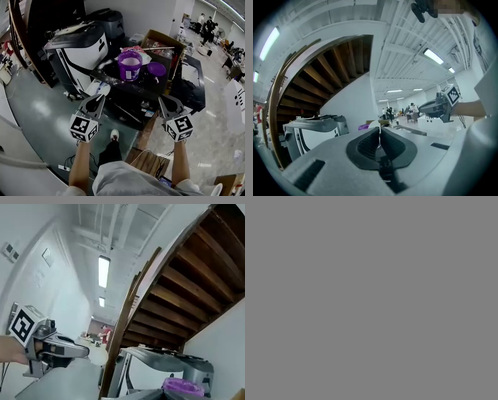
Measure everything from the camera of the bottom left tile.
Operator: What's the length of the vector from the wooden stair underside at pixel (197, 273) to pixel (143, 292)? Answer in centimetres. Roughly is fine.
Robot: 74 centimetres
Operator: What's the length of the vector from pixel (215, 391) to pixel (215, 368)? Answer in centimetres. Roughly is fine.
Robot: 35 centimetres
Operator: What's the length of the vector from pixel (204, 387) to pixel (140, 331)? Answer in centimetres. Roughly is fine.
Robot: 137 centimetres
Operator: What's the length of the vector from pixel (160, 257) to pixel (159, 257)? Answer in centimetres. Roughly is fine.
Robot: 4 centimetres
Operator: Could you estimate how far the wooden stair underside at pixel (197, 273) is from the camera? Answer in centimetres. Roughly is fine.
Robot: 112 centimetres
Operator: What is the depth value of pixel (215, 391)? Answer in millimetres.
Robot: 800 millimetres
